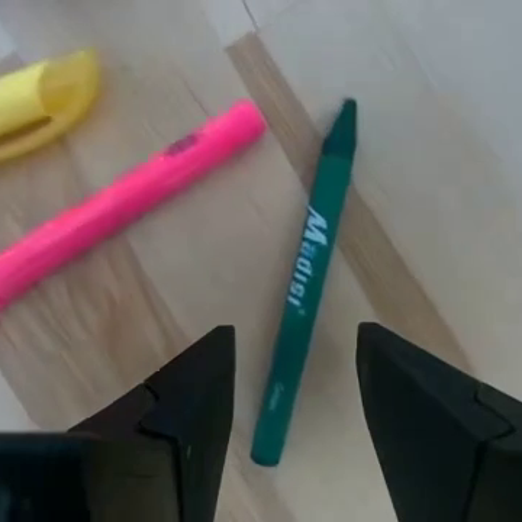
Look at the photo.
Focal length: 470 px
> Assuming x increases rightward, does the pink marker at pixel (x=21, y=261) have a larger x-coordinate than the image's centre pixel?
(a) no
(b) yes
(a)
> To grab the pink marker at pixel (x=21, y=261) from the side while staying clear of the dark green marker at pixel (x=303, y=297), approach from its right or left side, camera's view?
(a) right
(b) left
(b)
